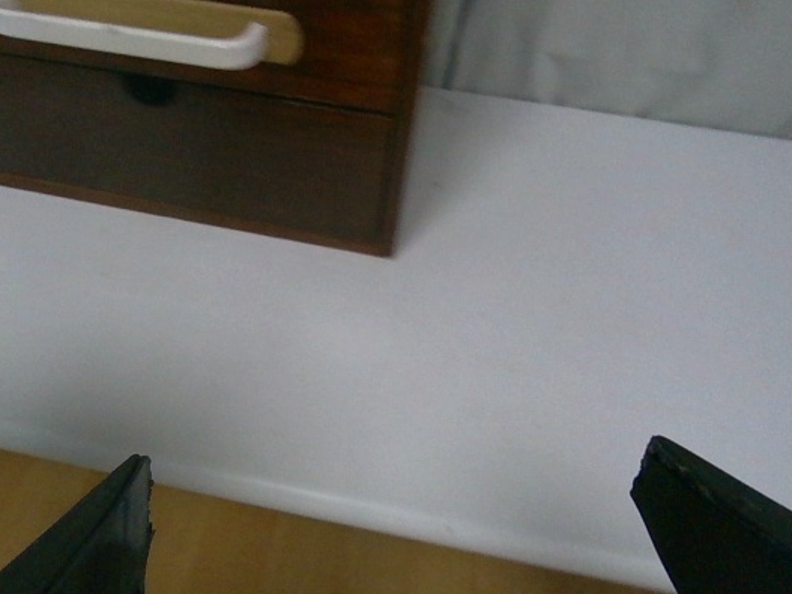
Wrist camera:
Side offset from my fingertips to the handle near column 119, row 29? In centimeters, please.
12.0 to the left

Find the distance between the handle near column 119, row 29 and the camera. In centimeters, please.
32.6

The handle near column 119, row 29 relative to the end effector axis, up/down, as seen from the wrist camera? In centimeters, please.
4.7 up

